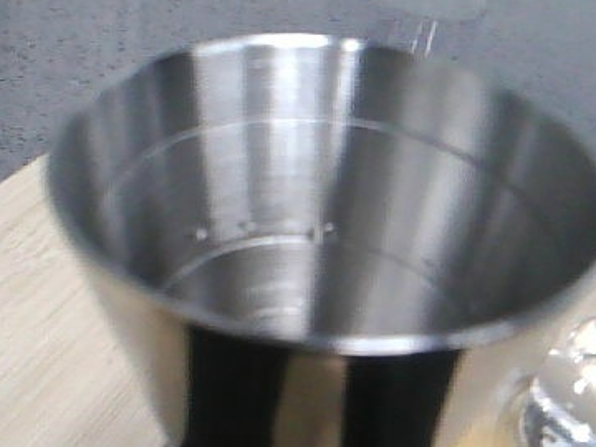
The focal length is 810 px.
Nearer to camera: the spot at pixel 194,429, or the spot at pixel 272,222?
spot at pixel 194,429

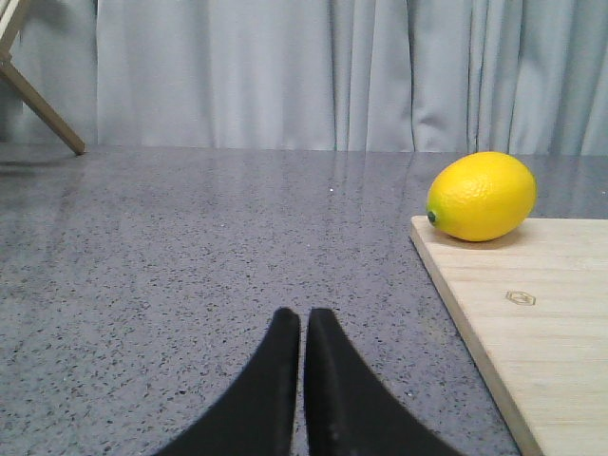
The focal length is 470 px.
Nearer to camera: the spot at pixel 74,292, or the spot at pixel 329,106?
spot at pixel 74,292

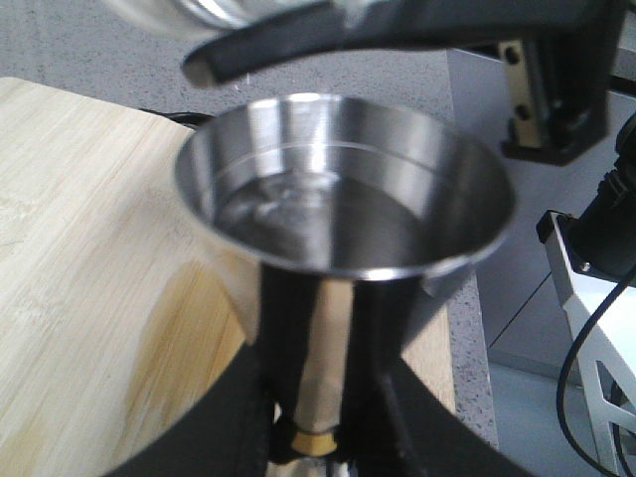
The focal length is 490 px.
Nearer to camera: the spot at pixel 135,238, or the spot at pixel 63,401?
spot at pixel 63,401

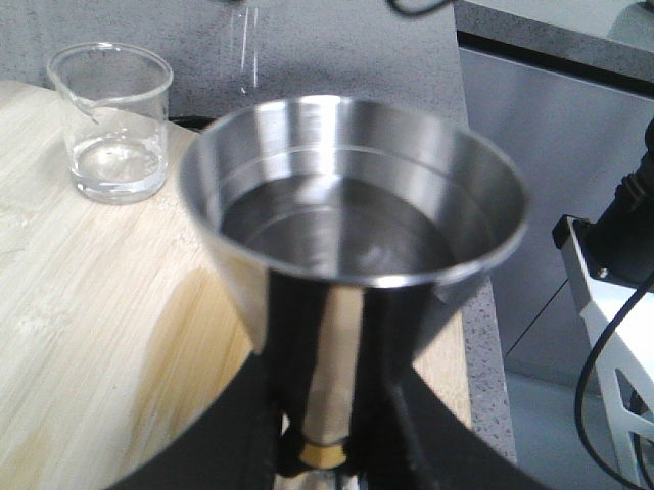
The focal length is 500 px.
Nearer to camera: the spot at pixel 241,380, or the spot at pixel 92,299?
spot at pixel 241,380

